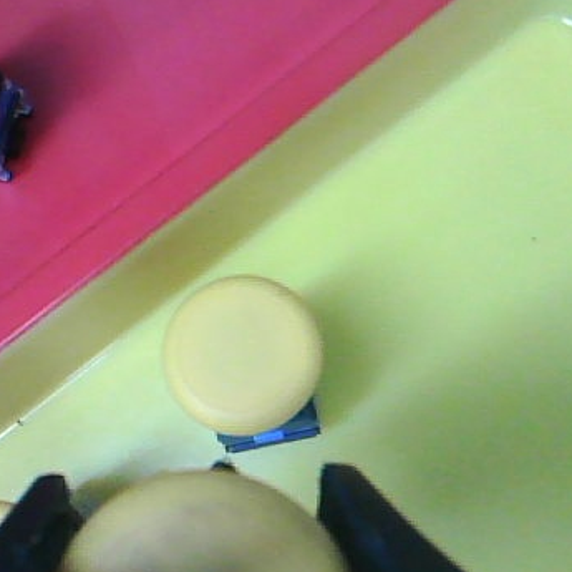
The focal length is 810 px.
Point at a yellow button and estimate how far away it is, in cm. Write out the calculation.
Location: (241, 350)
Edge pixels: (171, 391), (312, 320)
Apparent span = sqrt((312 - 171)^2 + (391 - 320)^2) = 158 px
Actual span: about 3.7 cm
Depth = focal length * actual span / apparent span = 810 * 3.7 / 158 = 19.0 cm
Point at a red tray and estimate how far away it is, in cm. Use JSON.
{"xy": [164, 52], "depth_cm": 29.8}
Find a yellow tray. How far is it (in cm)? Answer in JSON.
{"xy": [496, 214], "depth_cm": 26.1}
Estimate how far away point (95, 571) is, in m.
0.09
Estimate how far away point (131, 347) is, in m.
0.27
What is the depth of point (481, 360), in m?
0.25
